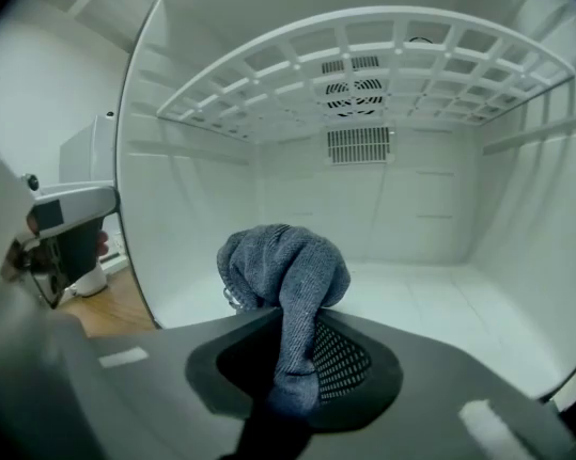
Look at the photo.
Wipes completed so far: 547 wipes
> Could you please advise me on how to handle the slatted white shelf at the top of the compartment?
Please avoid bumping it by keeping the gripper below it while moving inside the compartment.
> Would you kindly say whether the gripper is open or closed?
The gripper appears to be closed on the item it is holding.
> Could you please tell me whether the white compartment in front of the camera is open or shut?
It is open.
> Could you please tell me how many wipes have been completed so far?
So far, 547 wipes have been completed.
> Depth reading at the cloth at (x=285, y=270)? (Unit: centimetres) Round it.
10cm
